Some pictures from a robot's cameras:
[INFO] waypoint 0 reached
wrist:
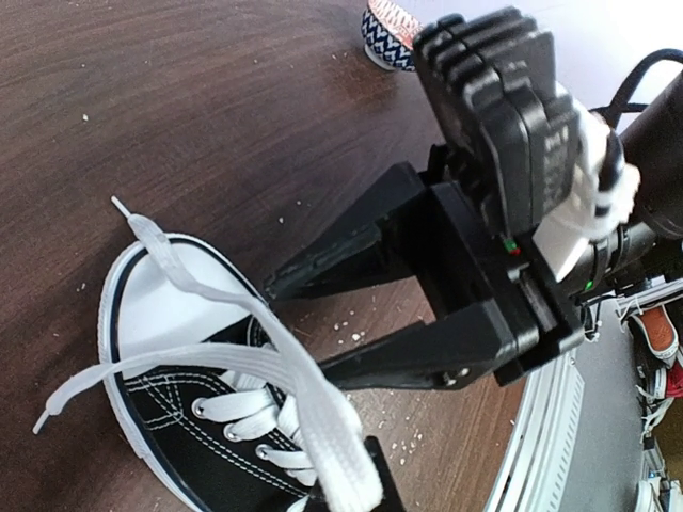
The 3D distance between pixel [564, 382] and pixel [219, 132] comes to 17.5 in.
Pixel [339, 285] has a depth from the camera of 6.4 in.
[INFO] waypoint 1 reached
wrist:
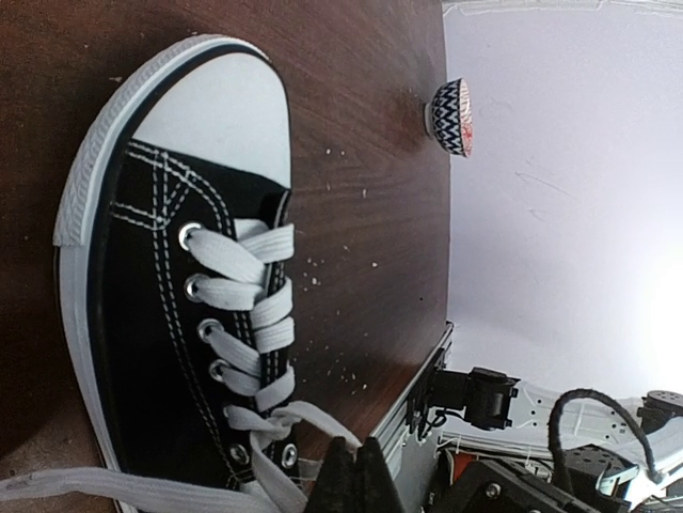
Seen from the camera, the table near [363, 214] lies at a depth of 11.9 in.
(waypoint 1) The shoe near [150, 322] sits 3.9 in from the camera.
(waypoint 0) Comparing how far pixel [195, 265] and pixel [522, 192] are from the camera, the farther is pixel [195, 265].
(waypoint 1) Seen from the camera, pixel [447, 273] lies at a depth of 26.1 in.
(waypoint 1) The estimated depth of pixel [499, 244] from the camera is 26.4 in.
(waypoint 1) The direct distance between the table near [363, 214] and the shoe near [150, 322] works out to 8.9 in.
